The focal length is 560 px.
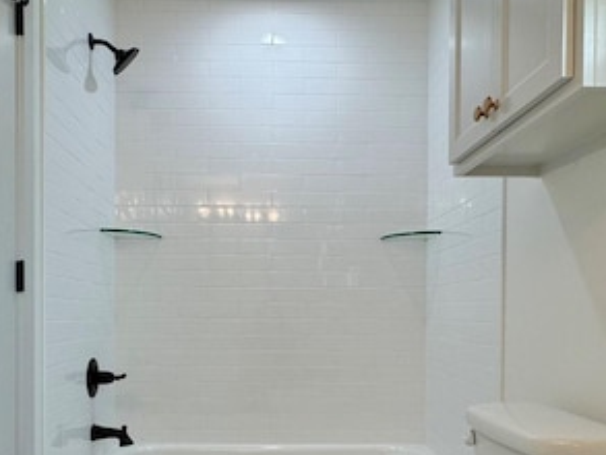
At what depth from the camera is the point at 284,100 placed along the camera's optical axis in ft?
9.20

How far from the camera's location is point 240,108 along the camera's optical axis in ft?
9.11

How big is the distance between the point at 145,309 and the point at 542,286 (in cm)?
175

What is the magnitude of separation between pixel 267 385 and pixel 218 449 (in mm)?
378

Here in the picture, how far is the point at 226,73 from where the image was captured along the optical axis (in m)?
2.80

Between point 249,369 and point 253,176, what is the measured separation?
0.92 meters

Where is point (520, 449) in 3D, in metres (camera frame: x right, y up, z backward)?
(0.45, -0.47, -1.13)

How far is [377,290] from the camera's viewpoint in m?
2.71

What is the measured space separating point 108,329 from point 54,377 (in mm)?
659

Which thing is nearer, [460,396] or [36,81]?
[36,81]

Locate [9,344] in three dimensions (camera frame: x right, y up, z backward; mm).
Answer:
(-831, -334, -1511)

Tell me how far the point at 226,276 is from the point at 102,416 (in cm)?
85

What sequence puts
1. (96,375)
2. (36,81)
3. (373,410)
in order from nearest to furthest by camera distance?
(36,81), (96,375), (373,410)

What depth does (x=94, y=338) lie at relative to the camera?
225 cm

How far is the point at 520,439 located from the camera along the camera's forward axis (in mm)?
1127

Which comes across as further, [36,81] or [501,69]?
[36,81]

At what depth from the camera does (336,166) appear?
2781 millimetres

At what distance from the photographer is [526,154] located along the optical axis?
4.95ft

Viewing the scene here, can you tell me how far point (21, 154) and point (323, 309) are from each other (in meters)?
1.50

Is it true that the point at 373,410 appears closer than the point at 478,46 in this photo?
No

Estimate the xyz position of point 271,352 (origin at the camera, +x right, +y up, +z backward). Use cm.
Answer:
(-15, -61, -263)

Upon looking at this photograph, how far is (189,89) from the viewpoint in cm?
277

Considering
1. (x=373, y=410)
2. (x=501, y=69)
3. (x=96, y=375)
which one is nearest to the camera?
(x=501, y=69)
